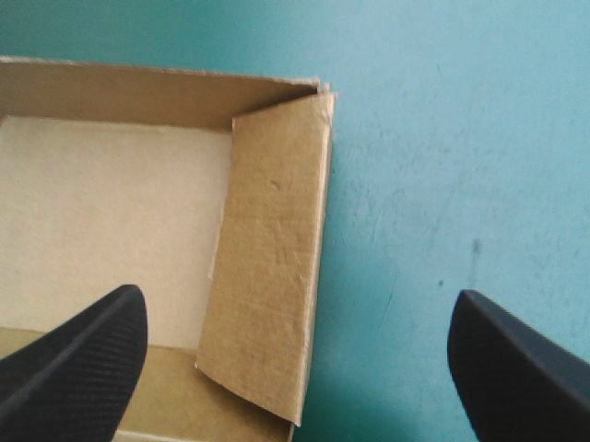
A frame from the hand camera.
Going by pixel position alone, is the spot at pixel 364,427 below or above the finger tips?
Below
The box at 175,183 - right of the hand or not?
No
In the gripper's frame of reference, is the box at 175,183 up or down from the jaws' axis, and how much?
Down: 1.8in
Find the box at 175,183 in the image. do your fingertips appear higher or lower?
Lower
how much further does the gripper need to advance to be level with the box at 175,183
Approx. 9.7in
